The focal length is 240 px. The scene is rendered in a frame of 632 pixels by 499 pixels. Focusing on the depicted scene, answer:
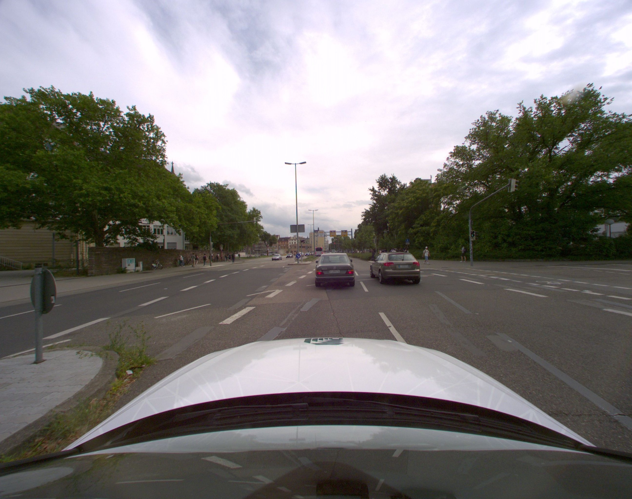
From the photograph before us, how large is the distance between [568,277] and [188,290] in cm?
1821

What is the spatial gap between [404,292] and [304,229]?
21.6 meters

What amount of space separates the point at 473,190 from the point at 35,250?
5393cm

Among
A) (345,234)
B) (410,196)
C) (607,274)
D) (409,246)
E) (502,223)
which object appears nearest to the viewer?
(607,274)

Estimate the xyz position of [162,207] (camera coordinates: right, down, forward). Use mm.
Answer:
(-13502, -3439, 20182)

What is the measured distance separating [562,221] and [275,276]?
27.4m

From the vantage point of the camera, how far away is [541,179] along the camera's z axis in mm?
18941

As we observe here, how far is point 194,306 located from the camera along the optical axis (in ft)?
23.0

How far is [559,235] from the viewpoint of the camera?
22.8m

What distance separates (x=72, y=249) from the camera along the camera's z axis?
3054cm

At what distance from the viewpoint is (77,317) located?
619 centimetres

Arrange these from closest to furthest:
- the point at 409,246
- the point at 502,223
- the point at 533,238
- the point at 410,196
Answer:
the point at 533,238 < the point at 502,223 < the point at 410,196 < the point at 409,246

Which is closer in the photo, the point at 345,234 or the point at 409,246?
the point at 409,246

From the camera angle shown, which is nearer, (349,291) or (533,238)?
(349,291)

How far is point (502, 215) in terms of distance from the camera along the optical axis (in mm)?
28159

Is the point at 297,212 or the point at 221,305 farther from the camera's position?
the point at 297,212

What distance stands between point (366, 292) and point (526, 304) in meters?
4.50

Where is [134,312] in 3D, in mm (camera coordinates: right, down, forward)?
(-5056, 1738, 6427)

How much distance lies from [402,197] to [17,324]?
141 ft

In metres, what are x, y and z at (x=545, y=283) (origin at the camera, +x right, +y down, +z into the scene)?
(9.67, 1.50, 10.15)

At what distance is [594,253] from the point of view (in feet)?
73.1

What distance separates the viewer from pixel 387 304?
665 cm

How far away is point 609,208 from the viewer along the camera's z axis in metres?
24.2
